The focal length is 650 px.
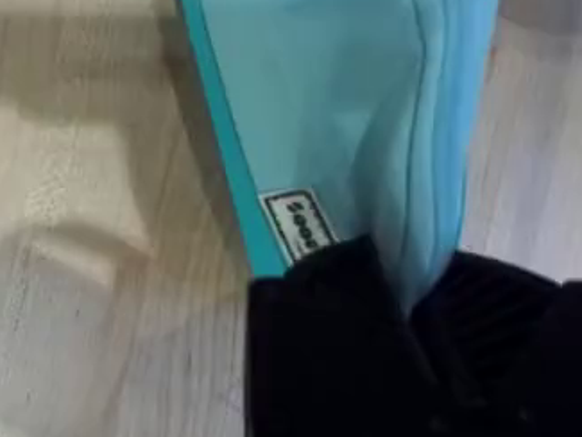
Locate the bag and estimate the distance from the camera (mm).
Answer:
(330, 52), 189 mm

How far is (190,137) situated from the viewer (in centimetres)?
23.9

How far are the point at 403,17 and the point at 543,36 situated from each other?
0.405 ft

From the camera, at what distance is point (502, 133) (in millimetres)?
277

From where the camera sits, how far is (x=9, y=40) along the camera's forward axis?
0.217 meters

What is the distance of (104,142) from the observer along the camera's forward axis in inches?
9.06

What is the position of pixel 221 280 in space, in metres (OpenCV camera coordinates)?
(-0.027, 0.024, 0.248)

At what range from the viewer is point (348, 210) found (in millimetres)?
194

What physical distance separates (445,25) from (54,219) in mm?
145

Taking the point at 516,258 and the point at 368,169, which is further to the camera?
the point at 516,258

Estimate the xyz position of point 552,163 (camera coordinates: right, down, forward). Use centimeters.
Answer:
(10.9, -2.3, 28.5)

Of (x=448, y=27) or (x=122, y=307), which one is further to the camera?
(x=122, y=307)

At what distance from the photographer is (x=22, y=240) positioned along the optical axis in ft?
0.740

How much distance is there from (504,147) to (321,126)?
114mm

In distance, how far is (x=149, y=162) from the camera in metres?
0.236

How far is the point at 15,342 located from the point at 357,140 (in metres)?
0.141

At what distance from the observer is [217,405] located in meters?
0.253

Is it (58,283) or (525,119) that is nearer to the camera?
(58,283)
